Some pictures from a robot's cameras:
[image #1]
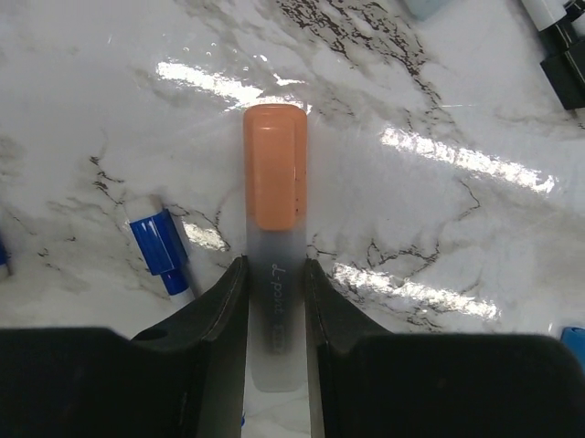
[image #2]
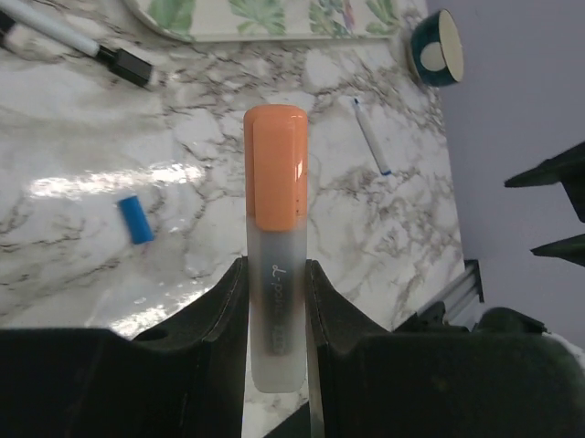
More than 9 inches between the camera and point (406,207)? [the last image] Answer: yes
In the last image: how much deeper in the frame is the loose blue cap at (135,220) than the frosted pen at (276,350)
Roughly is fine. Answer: Roughly 3 inches.
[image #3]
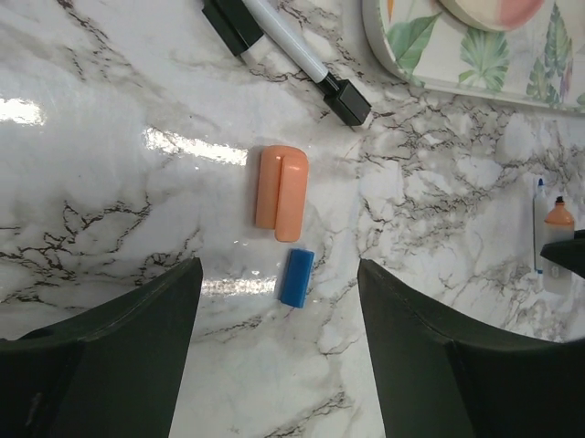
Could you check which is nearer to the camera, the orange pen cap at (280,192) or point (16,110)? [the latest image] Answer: Should be point (16,110).
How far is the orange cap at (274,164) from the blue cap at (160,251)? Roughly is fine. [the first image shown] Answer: 2 inches
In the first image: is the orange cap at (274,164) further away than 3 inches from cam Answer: yes
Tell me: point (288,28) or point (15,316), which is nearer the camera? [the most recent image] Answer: That's point (15,316).
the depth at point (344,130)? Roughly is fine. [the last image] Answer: 8 inches.
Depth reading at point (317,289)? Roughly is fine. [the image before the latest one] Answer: It's roughly 4 inches from the lens.
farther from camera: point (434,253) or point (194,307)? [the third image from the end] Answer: Point (434,253), it's more distant.
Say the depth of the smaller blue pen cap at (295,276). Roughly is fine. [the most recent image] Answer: Approximately 7 inches.
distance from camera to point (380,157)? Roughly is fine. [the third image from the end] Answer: I'd estimate 6 inches.
